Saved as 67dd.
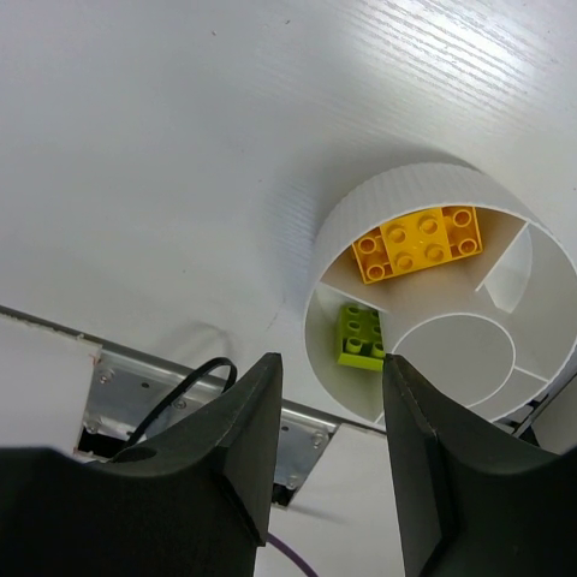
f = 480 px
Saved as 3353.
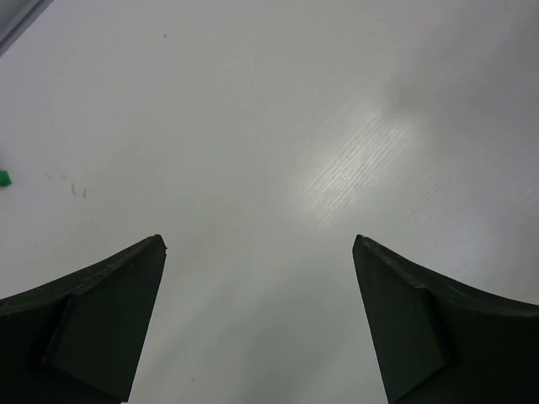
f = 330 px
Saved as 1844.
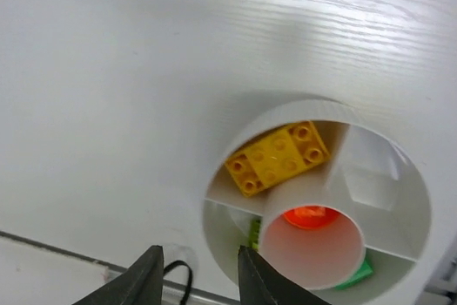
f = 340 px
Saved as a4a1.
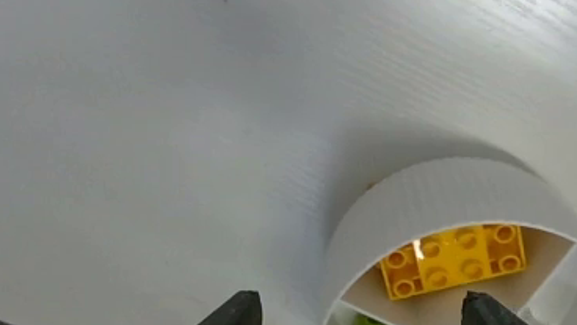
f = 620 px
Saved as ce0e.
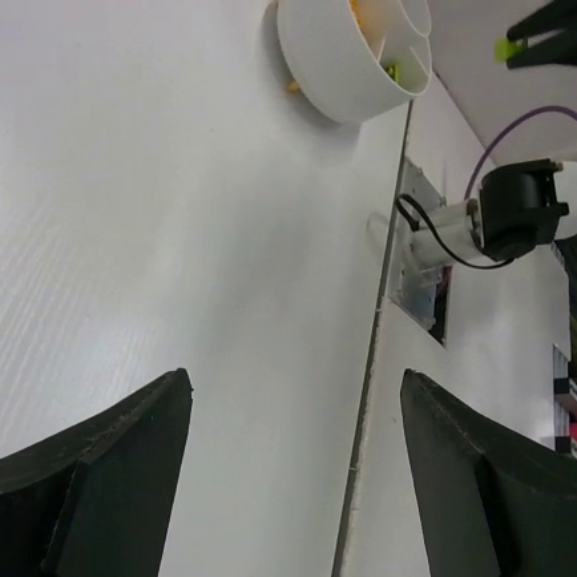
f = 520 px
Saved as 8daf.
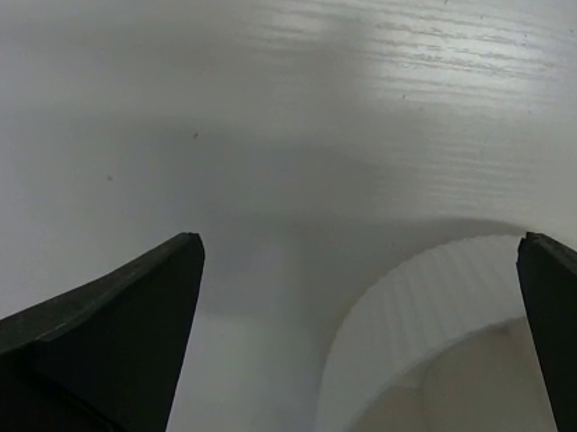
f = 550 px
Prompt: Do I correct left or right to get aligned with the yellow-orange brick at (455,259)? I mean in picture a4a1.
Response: right

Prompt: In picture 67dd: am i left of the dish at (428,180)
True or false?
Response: true

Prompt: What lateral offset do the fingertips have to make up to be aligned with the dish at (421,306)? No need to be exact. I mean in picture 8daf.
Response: 2 centimetres to the right

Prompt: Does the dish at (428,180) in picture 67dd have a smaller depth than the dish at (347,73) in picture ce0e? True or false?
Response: true

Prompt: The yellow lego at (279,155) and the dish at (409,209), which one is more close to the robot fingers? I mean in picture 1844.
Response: the yellow lego

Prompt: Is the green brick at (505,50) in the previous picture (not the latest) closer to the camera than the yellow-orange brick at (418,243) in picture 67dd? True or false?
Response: false

